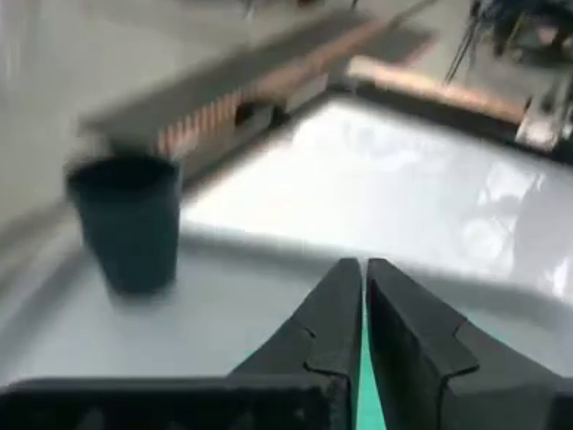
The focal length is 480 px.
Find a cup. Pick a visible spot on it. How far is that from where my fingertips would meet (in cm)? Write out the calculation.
Where the fingertips would meet: pixel (364, 279), depth ≈ 11.0 cm
Cup: pixel (127, 222), depth ≈ 33.1 cm
Forward = object depth - fingertip depth = 33.1 - 11.0 = 22.1 cm
Right of the fingertips ≈ -14.4 cm
Down from the fingertips ≈ 0.0 cm
Total distance = √(forward² + right² + down²) = √(22.1² + (-14.4)² + 0.0²) = 26.4 cm
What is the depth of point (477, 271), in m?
0.466
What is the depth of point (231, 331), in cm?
37.9
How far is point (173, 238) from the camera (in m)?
0.372
